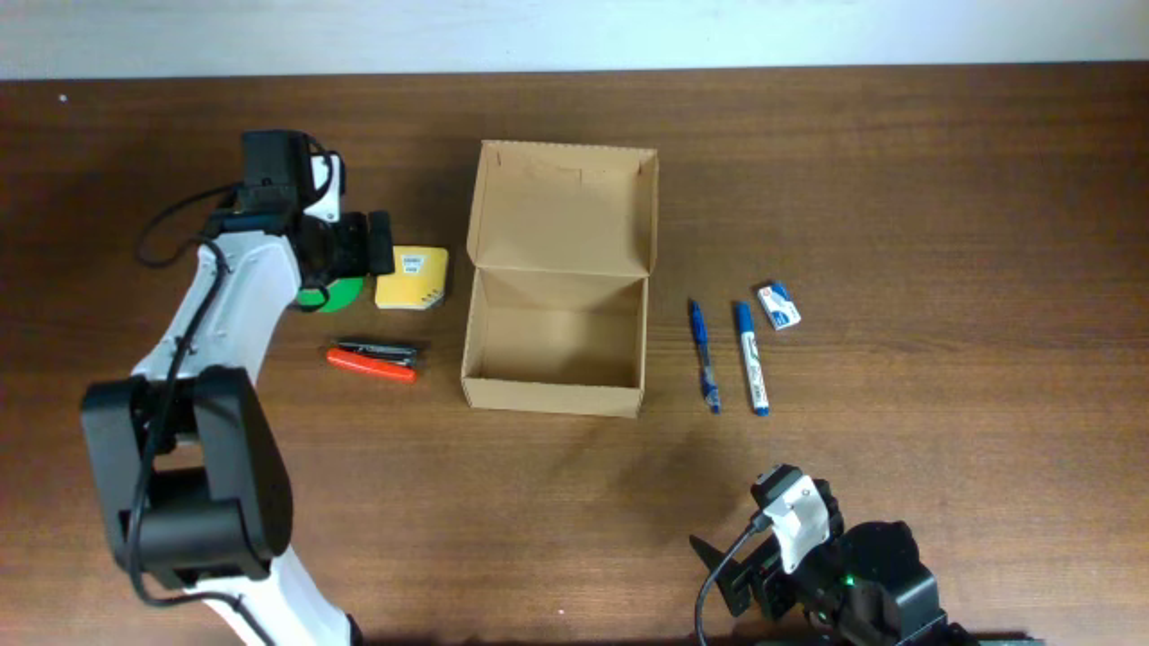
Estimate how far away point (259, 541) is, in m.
0.488
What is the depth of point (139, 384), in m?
0.482
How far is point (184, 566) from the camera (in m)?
0.495
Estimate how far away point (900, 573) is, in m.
0.597
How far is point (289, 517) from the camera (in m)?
0.531
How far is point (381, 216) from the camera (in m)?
0.859
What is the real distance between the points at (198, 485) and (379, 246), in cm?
40.1
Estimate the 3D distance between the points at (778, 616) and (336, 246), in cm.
54.0
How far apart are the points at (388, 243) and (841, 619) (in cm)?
55.7
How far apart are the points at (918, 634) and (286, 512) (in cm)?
46.5
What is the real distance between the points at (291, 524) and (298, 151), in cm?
35.2
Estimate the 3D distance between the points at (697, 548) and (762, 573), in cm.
8.0
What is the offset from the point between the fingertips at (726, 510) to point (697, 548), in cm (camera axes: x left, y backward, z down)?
3.4, 3.7, 2.7
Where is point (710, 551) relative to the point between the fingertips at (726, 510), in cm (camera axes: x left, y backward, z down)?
2.5, 5.5, 2.5
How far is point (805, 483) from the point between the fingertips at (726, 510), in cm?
8.4
